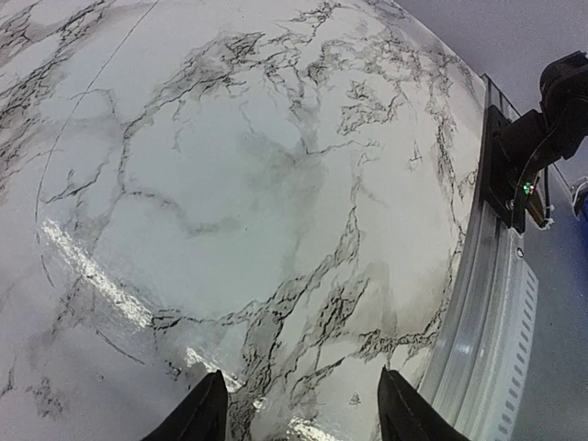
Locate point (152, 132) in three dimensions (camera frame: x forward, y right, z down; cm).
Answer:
(13.7, -7.2, -4.6)

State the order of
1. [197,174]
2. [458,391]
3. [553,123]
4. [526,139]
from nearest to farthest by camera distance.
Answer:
[197,174] < [458,391] < [553,123] < [526,139]

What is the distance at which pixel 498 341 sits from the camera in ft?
0.62

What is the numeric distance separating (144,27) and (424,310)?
0.25 metres

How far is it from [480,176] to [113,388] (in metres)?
0.31

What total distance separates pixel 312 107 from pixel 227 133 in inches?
2.50

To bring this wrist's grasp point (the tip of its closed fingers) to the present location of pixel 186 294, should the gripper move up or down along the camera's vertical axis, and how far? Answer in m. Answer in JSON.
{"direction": "up", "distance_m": 0.026}

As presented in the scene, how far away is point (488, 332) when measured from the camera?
0.19 metres

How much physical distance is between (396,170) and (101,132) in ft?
0.58

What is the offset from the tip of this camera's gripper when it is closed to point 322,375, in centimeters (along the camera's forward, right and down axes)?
(3.6, 0.9, 1.4)

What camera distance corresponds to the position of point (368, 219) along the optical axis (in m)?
0.17

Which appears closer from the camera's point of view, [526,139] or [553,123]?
[553,123]

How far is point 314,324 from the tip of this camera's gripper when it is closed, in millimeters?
45

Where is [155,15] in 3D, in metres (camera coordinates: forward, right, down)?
(0.166, -0.101, -0.148)

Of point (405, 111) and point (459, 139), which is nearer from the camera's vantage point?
point (405, 111)

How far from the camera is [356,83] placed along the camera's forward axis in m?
0.22

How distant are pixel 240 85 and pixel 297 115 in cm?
3.9

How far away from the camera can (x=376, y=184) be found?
18.6cm

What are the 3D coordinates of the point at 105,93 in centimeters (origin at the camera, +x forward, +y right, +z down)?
(13.2, -10.3, -7.1)

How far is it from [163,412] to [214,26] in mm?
230

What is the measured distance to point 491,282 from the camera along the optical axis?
20.8 cm

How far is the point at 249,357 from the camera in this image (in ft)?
0.39

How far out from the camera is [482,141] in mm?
289

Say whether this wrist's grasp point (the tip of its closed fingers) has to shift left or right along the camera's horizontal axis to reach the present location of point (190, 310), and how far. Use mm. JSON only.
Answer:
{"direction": "left", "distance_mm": 45}

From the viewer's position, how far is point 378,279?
0.16 m

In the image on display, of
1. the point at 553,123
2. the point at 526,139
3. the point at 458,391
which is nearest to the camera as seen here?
the point at 458,391

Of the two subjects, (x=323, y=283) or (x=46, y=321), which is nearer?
(x=46, y=321)
